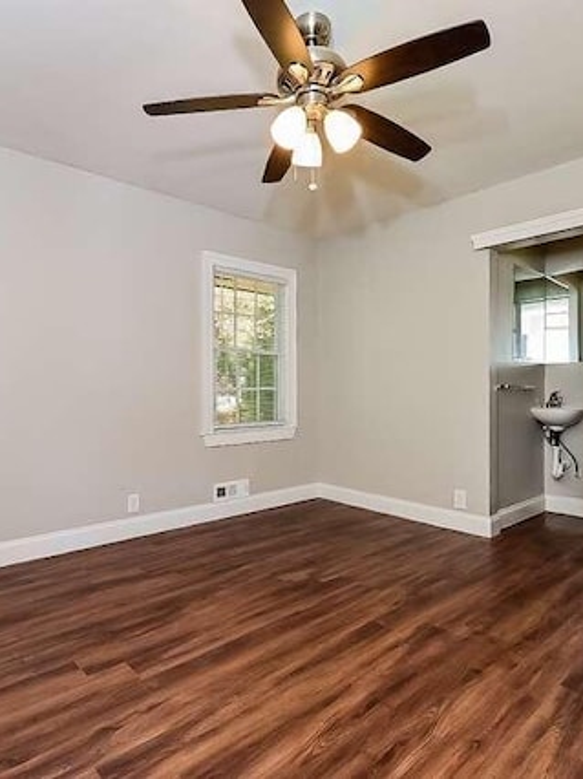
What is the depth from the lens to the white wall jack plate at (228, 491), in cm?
443.0
